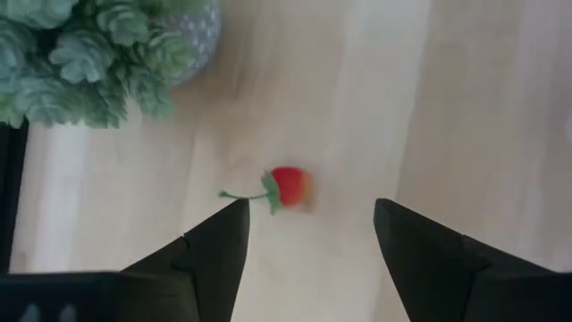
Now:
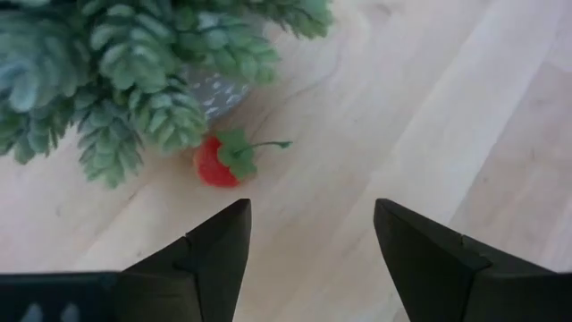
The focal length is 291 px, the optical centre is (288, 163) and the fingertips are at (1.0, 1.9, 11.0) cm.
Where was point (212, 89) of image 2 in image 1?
[190, 31]
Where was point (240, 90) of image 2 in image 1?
[212, 23]
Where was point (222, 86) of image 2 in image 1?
[196, 24]
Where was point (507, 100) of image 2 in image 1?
out of view
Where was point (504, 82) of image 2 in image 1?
out of view
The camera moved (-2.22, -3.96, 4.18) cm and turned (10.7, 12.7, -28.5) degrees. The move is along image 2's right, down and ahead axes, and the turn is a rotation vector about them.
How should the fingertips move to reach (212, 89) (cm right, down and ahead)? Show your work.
Same point in image 1: (190, 31)
Lens distortion: small
With the camera's turn undone = (190, 31) rotated by (-10.7, -12.7, 28.5) degrees = (190, 38)
Parallax in y = 38 - 89 = -51 px
Pixels from centre = 38 - 163 = -125 px
Depth = (focal length · move down - pixels from centre · move ahead) / parallax = (291 · (-3.96) - (-125) · 4.18) / (-51) = (-1152.36 - (-522.5)) / (-51) = -629.86 / (-51) = 12.4 cm
Right of the camera = (x - centre x) · depth / focal length = (212 - 288) · 12.4 / 291 = -3.2 cm
Down from the camera = (y - centre y) · depth / focal length = (89 - 163) · 12.4 / 291 = -3.2 cm
From the fingertips = (right, down, depth) - fingertips = (-3.2, -3.2, 12.4) - (1.0, 1.9, 11.0) = (-4.2, -5.1, 1.4) cm
Between the fingers? no
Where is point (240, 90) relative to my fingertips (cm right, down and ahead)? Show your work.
Same point in image 1: (212, 23)
Lens distortion: small
With the camera's turn undone = (212, 23) rotated by (-10.7, -12.7, 28.5) degrees = (214, 44)
Parallax in y = 44 - 90 = -46 px
Pixels from centre = 44 - 163 = -119 px
Depth = (focal length · move down - pixels from centre · move ahead) / parallax = (291 · (-3.96) - (-119) · 4.18) / (-46) = (-1152.36 - (-497.42)) / (-46) = -654.94 / (-46) = 14.2 cm
Right of the camera = (x - centre x) · depth / focal length = (240 - 288) · 14.2 / 291 = -2.3 cm
Down from the camera = (y - centre y) · depth / focal length = (90 - 163) · 14.2 / 291 = -3.6 cm
From the fingertips = (right, down, depth) - fingertips = (-2.3, -3.6, 14.2) - (1.0, 1.9, 11.0) = (-3.3, -5.5, 3.2) cm
Between the fingers? no
